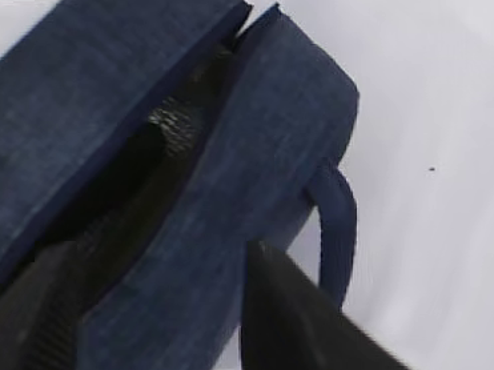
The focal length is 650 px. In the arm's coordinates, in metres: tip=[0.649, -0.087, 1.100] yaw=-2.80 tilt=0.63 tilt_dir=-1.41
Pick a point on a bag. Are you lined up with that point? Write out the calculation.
Bag: pixel (199, 176)
Where the gripper would land if lowered straight down: (111, 284)
Gap right in the image ≈ 0.033 m
Gap up in the image ≈ 0.039 m
Image right, in the arm's axes = (cos(yaw), sin(yaw)) = (cos(-2.80), sin(-2.80)) = (-0.942, -0.335)
Image up, in the arm's axes = (-sin(yaw), cos(yaw)) = (0.335, -0.942)
Move = gap right × image right + gap up × image up = 0.033 × (-0.942, -0.335) + 0.039 × (0.335, -0.942) = (-0.018, -0.048) m
Target = tip + move = (0.649, -0.087) + (-0.018, -0.048) = (0.631, -0.135) m
Length of the move = √((-0.018)² + (-0.048)²) = 0.051 m
Lined up (within 0.02 m)? 0.051 ≥ 0.02, so no
